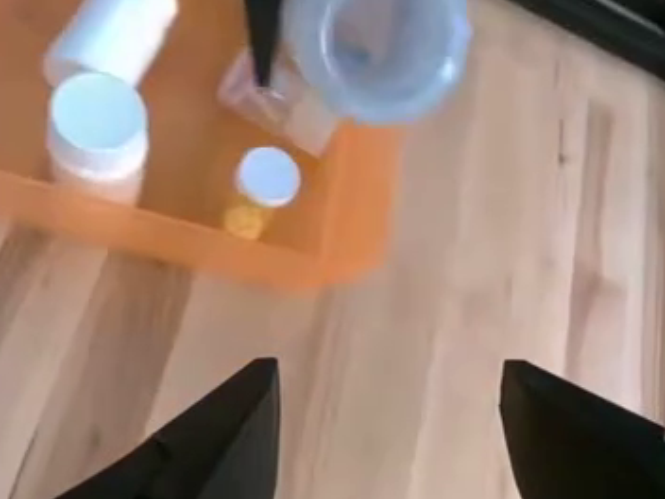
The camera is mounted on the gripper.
**Question:** What depth does the camera see point 274,171 at? In metres, please.
**Answer:** 0.270

**Question:** How far is point 484,409 away from point 427,172? In metres, please.
**Answer:** 0.144

**Question:** Say the depth of point 484,409. In metres, please.
**Answer:** 0.337

**Question:** Between point 614,184 and point 12,142, which is further from where the shot was taken?
**Answer:** point 614,184

**Question:** the camera and point 471,392 less than 0.16 m apart?
**Answer:** No

